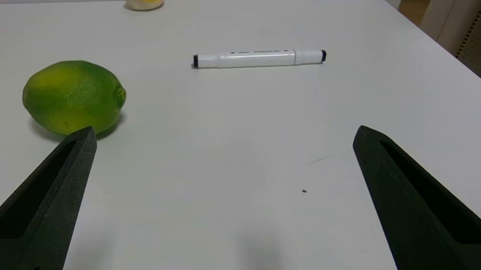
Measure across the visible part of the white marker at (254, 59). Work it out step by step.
Actual size ≈ 15.6 cm
Endpoints: (192, 62), (326, 56)
Apparent size = sqrt((326 - 192)^2 + (62 - 56)^2) = 134 px
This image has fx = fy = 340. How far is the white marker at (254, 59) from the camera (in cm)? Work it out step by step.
Distance from the camera = focal length * actual size / apparent size = 340 * 15.6 / 134 = 39.6 cm
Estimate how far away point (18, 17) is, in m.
0.542
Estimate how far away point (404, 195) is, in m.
0.088
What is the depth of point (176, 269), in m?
0.205
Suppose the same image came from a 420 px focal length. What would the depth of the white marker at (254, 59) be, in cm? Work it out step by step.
Distance from the camera = focal length * actual size / apparent size = 420 * 15.6 / 134 = 48.9 cm
